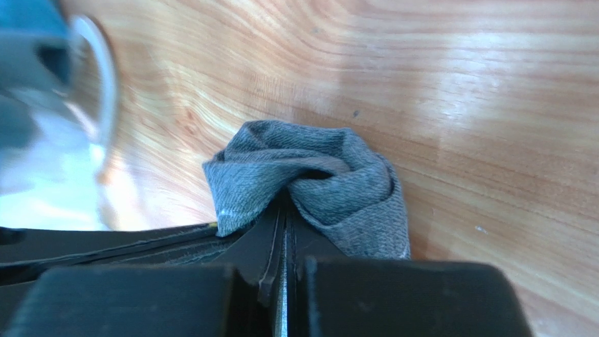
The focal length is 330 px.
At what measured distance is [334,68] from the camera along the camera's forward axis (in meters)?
0.126

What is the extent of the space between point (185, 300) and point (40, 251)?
102 mm

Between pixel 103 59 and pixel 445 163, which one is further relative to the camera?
pixel 103 59

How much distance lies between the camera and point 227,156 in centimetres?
13.8

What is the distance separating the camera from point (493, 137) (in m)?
0.097

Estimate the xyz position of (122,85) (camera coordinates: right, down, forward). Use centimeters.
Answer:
(-14.9, -7.0, 26.9)

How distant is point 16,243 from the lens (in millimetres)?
101

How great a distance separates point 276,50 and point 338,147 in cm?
5.2

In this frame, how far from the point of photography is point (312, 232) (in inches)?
4.08

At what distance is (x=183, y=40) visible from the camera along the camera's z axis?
188mm

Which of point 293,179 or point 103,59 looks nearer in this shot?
point 293,179

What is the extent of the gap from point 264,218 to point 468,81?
0.078 metres

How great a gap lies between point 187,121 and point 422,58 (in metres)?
0.156

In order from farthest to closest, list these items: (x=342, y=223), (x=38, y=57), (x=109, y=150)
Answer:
(x=109, y=150) → (x=38, y=57) → (x=342, y=223)

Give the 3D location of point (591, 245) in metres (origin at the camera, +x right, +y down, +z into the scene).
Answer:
(0.077, 0.020, 0.090)

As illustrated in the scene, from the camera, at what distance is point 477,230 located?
0.109 metres

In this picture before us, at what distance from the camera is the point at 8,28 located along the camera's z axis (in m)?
0.318

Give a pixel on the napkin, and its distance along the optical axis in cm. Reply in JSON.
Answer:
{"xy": [323, 178], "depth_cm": 11.9}
